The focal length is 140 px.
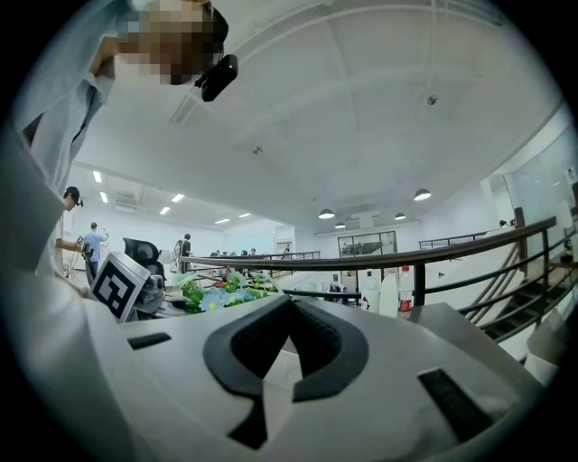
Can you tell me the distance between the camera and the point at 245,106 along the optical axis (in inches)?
72.09

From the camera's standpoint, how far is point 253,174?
332.3cm

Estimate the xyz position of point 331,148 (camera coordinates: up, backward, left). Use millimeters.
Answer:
(1967, -3001, -1018)

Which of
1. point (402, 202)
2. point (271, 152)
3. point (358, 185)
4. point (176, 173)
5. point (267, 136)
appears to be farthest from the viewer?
point (402, 202)

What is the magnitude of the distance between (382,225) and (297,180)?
4388mm

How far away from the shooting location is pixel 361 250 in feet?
18.834

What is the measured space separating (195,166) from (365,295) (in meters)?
3.110

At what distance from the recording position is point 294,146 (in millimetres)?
2947

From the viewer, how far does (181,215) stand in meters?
5.506

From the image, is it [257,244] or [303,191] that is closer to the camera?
[303,191]

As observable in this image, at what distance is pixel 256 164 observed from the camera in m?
3.360

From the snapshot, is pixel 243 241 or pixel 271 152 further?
pixel 243 241

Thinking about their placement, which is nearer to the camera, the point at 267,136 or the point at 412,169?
the point at 267,136

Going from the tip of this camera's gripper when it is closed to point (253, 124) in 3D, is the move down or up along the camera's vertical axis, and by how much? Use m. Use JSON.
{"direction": "up", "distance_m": 2.079}

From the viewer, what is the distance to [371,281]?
0.530 m

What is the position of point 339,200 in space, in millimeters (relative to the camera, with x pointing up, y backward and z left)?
(1154, -5464, -2035)

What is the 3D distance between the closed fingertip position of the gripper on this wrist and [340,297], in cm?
81.3

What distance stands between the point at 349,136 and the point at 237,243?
575.3cm

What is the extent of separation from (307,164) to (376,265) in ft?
11.598

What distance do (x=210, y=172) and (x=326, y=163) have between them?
2946mm

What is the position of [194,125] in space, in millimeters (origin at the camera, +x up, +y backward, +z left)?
(1977, -1934, 1845)

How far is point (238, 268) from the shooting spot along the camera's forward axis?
1198 mm

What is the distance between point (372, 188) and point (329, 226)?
2.572 m

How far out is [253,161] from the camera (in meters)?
3.246

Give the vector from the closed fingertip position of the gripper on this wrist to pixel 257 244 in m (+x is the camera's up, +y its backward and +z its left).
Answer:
(-0.617, -5.558, 1.374)

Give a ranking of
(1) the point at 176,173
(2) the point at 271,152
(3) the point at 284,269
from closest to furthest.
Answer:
(3) the point at 284,269, (1) the point at 176,173, (2) the point at 271,152

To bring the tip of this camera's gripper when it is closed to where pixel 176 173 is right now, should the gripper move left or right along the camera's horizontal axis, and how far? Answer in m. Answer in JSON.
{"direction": "left", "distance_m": 2.039}
